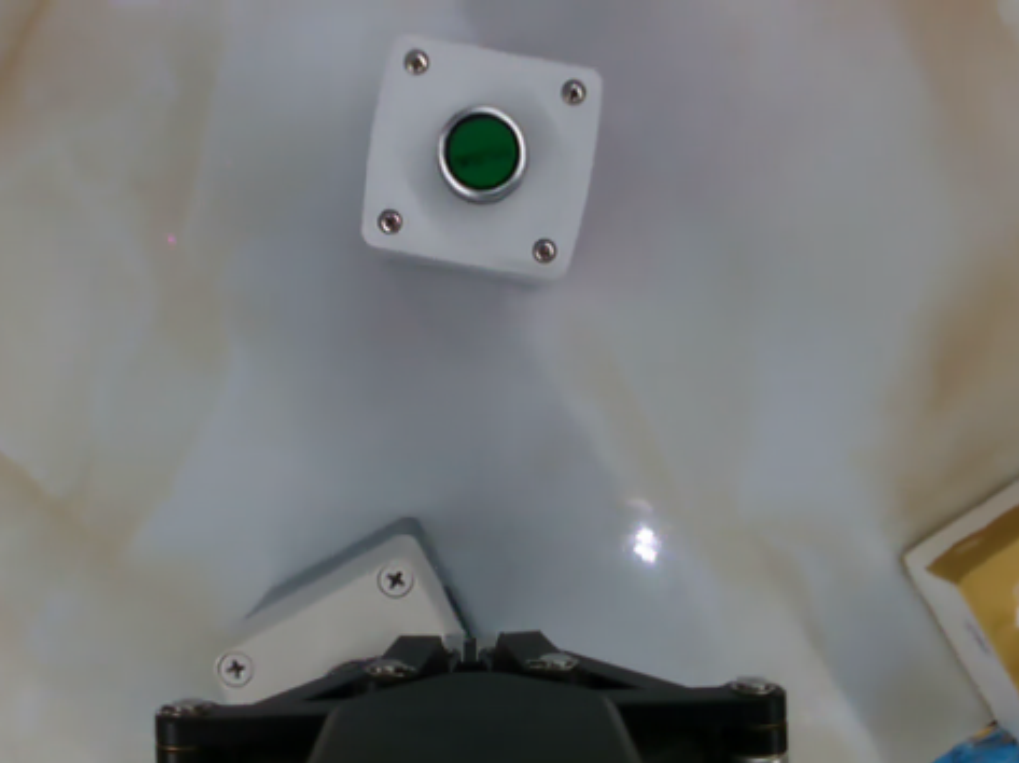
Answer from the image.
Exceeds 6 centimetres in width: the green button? No
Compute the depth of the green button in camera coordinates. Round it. About 31 centimetres
